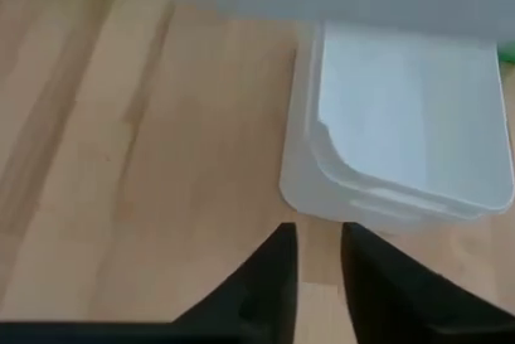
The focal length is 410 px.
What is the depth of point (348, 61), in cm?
38.0
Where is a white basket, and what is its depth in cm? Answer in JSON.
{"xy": [398, 155], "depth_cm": 36.1}
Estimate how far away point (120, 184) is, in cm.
27.9
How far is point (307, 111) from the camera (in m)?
0.27
